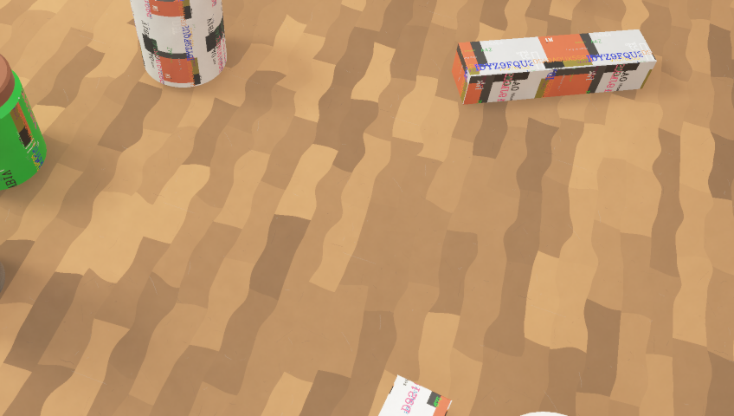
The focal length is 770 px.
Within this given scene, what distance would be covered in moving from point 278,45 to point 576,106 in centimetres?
30.2

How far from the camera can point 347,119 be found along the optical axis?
0.72m

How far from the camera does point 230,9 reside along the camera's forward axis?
0.80 meters

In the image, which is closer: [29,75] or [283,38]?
[29,75]

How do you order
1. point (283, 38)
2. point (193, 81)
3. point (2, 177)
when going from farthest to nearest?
point (283, 38), point (193, 81), point (2, 177)

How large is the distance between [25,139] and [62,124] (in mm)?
73

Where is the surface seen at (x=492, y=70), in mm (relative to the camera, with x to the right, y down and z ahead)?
(118, -128, 717)

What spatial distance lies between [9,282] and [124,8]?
0.32 metres

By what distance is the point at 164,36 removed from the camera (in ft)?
2.19

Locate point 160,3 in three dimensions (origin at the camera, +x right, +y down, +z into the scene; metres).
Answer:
(-0.172, -0.170, 0.638)

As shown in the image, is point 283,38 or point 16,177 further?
point 283,38

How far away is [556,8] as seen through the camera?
2.749 feet

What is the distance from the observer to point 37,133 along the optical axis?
0.64 metres

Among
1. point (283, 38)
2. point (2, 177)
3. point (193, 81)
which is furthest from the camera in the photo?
point (283, 38)

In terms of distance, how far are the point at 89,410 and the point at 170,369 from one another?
0.06m

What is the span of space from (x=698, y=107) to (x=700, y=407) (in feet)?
1.06

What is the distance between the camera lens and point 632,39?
2.487ft

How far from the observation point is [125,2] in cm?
78.9

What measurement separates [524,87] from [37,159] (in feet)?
1.46

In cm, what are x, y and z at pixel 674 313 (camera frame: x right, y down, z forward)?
(25.2, 8.6, 62.8)

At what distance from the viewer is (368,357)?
0.58 m

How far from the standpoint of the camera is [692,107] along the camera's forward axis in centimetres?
76.7
